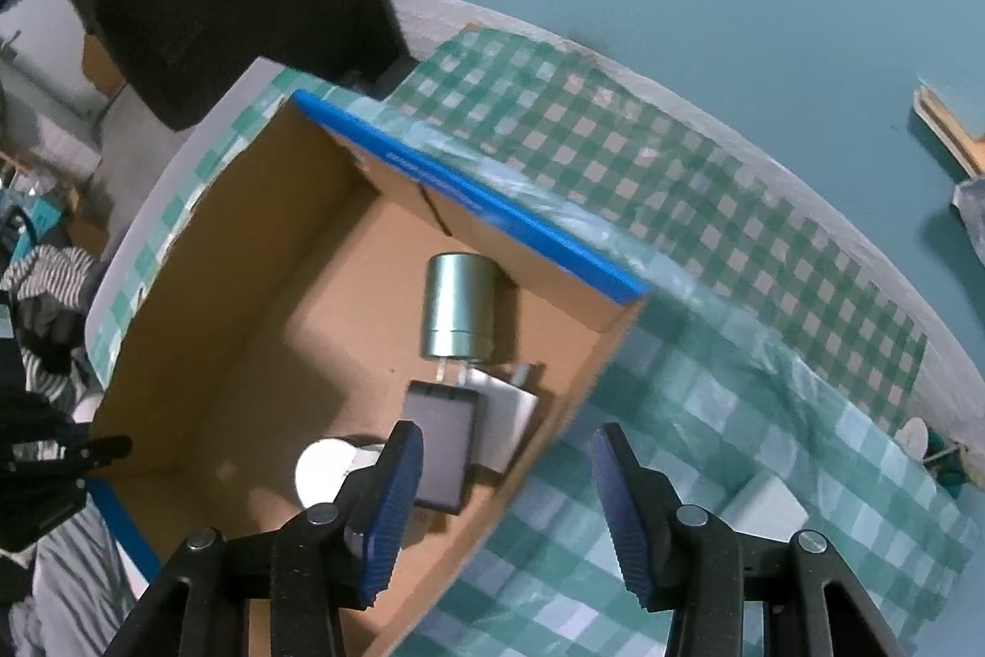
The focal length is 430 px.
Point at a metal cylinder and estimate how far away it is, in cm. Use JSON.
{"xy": [457, 314], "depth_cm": 24.3}
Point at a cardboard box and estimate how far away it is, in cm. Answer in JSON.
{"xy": [273, 333], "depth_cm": 29.1}
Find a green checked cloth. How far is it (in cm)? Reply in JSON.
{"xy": [711, 398], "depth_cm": 26.3}
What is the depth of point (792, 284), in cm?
60.3
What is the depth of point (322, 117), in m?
0.207
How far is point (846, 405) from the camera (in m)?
0.251
